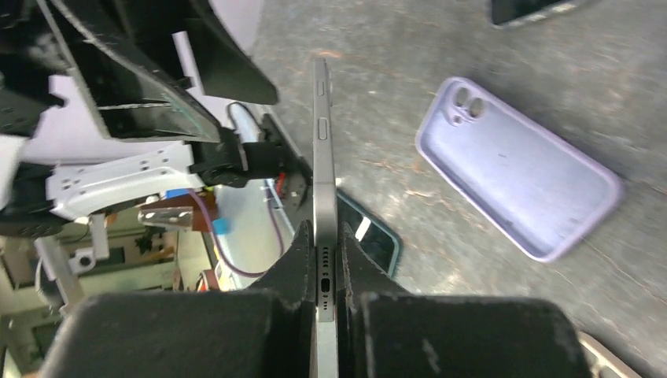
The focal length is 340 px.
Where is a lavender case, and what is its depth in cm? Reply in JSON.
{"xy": [543, 190], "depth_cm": 23.9}
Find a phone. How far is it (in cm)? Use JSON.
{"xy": [325, 202], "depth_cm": 11.2}
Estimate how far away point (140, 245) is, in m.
6.601
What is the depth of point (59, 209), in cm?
45.3
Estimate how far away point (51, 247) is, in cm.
65.9
